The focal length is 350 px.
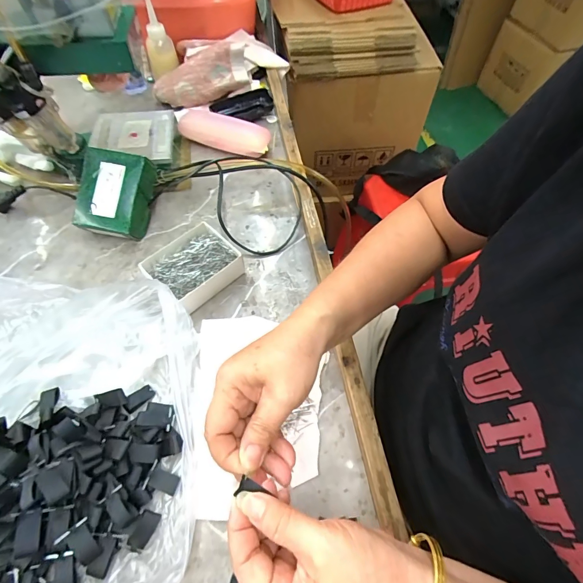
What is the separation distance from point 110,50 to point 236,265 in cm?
27.4

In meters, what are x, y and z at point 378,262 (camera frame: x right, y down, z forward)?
(0.079, -0.026, 0.321)

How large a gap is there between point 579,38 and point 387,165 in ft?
4.130

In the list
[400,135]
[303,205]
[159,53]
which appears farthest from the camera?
[400,135]

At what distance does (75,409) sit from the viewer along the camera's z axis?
1.182 feet

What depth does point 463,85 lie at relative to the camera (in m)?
1.715

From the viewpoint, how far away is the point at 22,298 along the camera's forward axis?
16.18 inches

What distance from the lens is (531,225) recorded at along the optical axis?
23.4 cm

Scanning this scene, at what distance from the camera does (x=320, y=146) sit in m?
0.825

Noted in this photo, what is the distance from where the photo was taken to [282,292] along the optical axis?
45.3 cm

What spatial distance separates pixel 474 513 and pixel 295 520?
18.2cm

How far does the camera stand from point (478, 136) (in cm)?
149.9

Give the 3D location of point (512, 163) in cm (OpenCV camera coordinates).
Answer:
(15.6, -9.0, 24.8)

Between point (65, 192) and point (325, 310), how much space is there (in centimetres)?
46.1

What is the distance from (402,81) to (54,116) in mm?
627

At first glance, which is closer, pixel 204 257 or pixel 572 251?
pixel 572 251

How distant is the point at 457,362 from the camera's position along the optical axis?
26.5 centimetres

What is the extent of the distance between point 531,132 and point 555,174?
0.035 metres

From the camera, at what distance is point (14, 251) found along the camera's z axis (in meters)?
0.474

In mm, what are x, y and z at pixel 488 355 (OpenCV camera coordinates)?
(134, 44, 239)

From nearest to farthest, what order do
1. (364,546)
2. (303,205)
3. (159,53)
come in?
(364,546), (303,205), (159,53)

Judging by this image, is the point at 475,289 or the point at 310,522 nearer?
the point at 310,522

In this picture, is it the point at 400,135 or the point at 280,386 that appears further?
the point at 400,135
